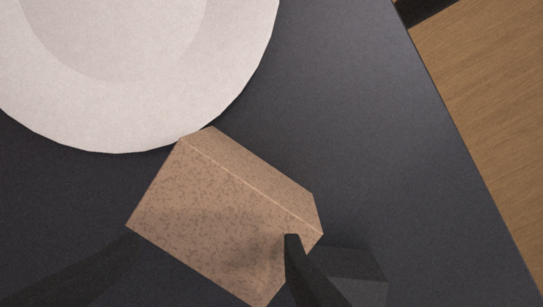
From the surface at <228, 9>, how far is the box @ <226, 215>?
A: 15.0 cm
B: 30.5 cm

A: 15.0 cm

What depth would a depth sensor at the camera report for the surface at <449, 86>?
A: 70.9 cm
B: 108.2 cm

B: 108.2 cm

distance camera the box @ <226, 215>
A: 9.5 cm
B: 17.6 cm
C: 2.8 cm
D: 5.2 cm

B: 17.6 cm

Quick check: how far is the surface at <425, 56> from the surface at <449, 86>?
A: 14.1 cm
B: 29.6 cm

A: 14.1 cm

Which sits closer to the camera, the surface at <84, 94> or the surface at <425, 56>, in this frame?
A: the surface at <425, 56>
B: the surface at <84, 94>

B: the surface at <84, 94>

